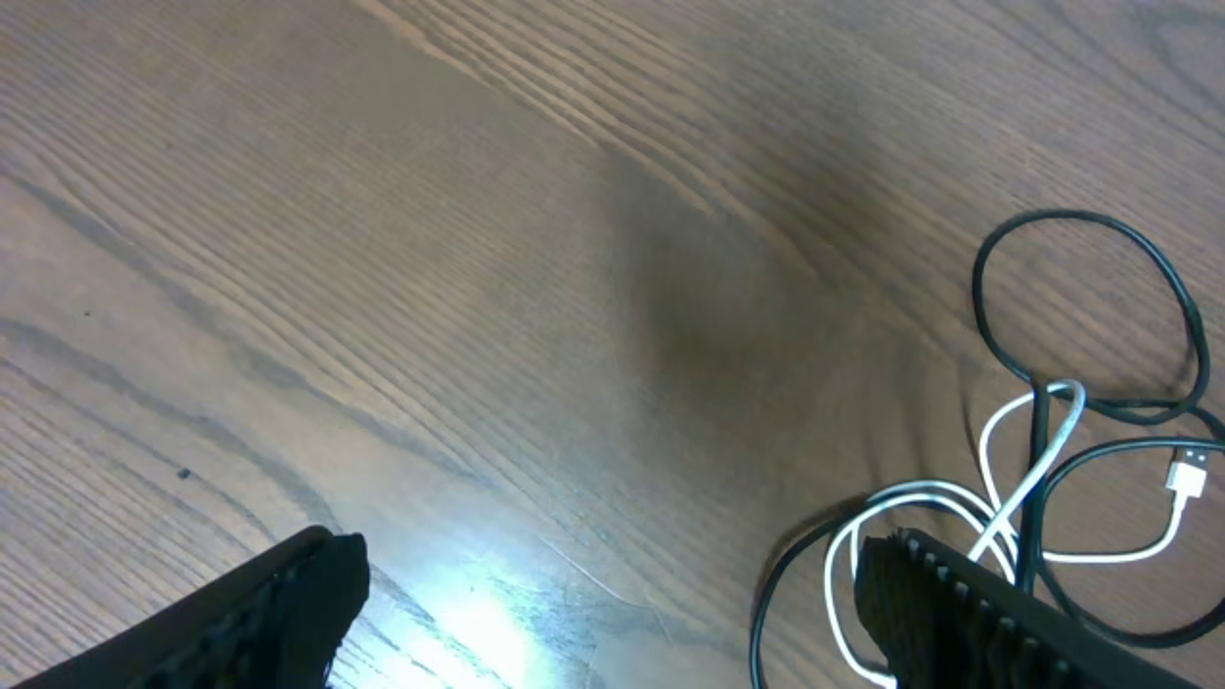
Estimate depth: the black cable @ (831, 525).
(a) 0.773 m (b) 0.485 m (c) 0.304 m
(c) 0.304 m
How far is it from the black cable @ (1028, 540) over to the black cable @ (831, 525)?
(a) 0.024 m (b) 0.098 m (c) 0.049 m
(b) 0.098 m
